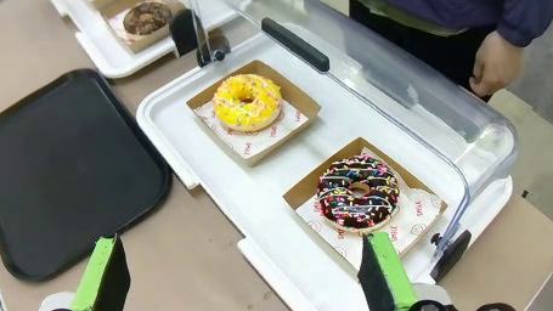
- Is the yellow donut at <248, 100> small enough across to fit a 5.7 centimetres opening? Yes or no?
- No
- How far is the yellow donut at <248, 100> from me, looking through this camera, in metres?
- Roughly 0.610 metres
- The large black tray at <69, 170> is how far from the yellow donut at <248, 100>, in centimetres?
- Roughly 27.9 centimetres
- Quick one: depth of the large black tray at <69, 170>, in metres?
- Roughly 0.586 metres
